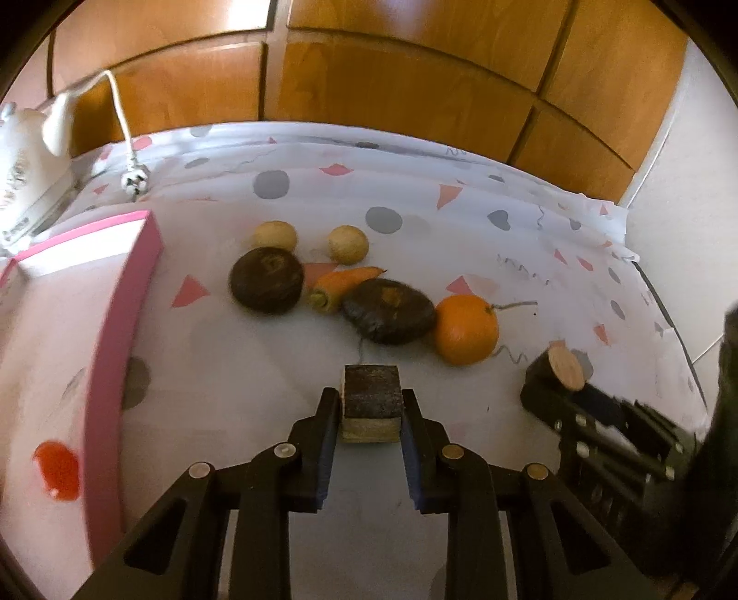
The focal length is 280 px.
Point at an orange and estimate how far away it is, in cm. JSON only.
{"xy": [467, 329], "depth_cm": 14.0}
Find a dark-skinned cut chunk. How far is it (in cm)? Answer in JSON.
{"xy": [371, 409], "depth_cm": 10.4}
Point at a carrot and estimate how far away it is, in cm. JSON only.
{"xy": [344, 283], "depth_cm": 15.4}
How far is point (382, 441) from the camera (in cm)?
11.1
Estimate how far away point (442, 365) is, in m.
0.155
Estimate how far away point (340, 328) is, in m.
0.155
